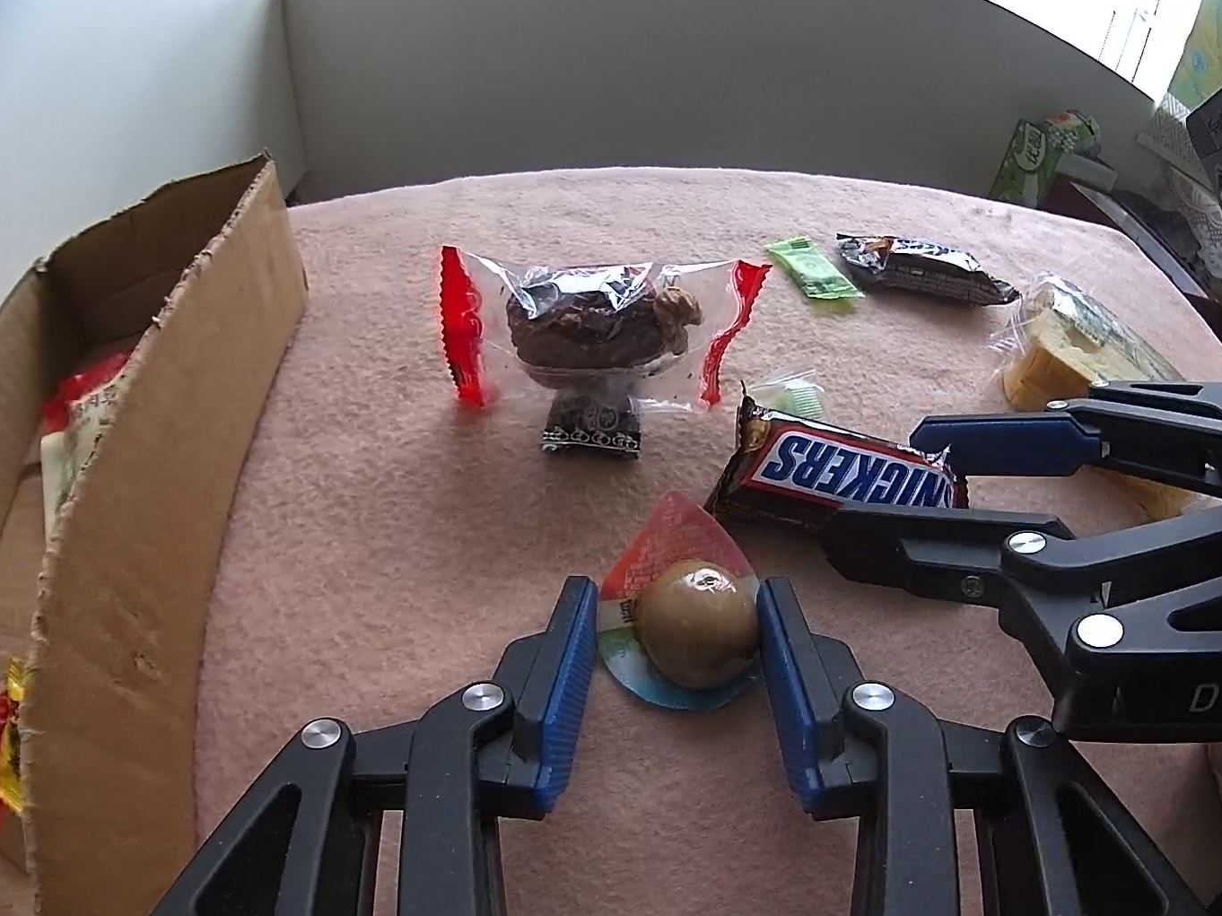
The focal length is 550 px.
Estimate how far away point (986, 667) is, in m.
0.123
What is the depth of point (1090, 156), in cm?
66.0
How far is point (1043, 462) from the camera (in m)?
0.134
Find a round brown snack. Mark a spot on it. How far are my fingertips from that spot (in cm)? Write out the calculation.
Where the fingertips would meet: pixel (677, 594), depth ≈ 13.1 cm
Round brown snack: pixel (695, 617), depth ≈ 10.8 cm
Ahead = object depth − fingertip depth = 10.8 − 13.1 = -2.3 cm
Right of the fingertips ≈ 0.4 cm
Down from the fingertips ≈ -0.1 cm
Straight-line distance = √(ahead² + right² + down²) = √((-2.3)² + 0.4² + (-0.1)²) = 2.3 cm
